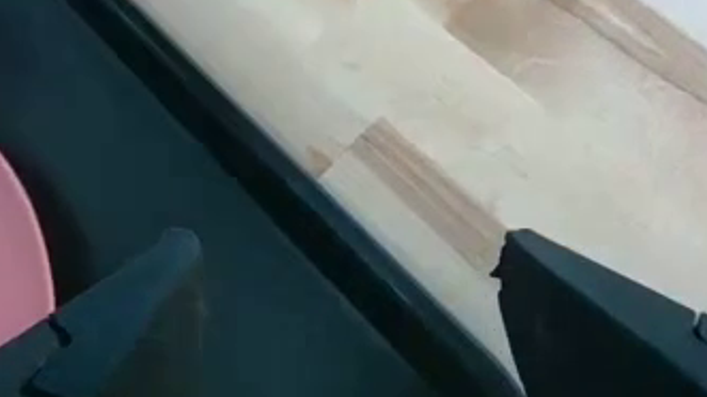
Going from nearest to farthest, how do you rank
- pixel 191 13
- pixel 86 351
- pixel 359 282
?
pixel 86 351
pixel 359 282
pixel 191 13

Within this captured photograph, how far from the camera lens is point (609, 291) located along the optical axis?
85 millimetres

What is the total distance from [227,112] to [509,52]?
11.3 centimetres

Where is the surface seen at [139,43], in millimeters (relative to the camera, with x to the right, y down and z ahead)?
(-91, -66, 287)

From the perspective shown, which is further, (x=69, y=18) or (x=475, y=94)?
(x=69, y=18)

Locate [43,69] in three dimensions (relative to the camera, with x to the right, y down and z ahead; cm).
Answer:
(-14.1, -5.9, 30.4)

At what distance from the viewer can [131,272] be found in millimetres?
88

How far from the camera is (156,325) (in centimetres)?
8.1

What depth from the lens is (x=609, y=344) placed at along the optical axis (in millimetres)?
79

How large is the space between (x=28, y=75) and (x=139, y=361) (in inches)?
10.67

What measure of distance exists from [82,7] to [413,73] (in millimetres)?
155

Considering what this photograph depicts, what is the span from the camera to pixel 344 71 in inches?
11.14

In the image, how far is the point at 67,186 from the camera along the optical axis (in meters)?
0.288

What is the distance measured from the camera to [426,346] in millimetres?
244

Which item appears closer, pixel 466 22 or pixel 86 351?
pixel 86 351

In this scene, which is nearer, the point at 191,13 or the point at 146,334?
the point at 146,334

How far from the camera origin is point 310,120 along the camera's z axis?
28.0 centimetres

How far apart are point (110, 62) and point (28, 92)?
41 mm

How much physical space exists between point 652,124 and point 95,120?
22.3 centimetres

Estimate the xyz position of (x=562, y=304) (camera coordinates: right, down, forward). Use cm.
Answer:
(2.5, 1.3, 8.8)

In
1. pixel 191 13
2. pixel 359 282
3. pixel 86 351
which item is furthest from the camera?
pixel 191 13

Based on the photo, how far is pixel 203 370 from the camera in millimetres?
260
